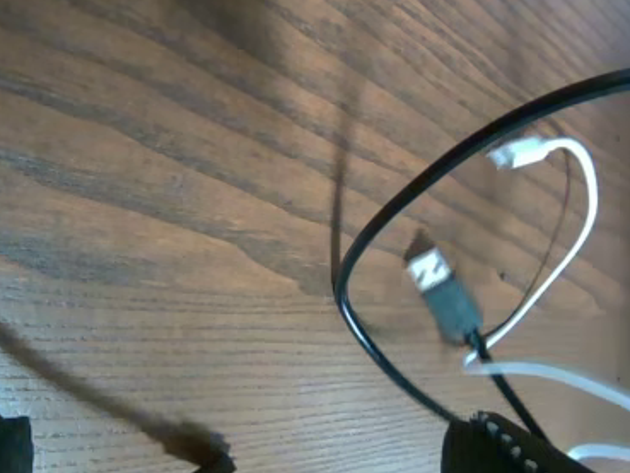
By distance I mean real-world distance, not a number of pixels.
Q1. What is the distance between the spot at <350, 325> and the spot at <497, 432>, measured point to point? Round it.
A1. Straight line: 11 centimetres.

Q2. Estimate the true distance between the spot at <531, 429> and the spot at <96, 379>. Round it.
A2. Just about 30 centimetres.

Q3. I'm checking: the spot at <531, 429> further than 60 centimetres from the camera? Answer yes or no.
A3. No

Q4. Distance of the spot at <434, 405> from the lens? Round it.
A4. Close to 26 centimetres.

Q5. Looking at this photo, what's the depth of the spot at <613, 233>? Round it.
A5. 36 centimetres, roughly.

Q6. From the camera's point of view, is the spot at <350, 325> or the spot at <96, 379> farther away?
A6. It's the spot at <350, 325>.

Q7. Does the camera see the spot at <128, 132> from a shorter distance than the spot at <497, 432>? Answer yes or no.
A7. No

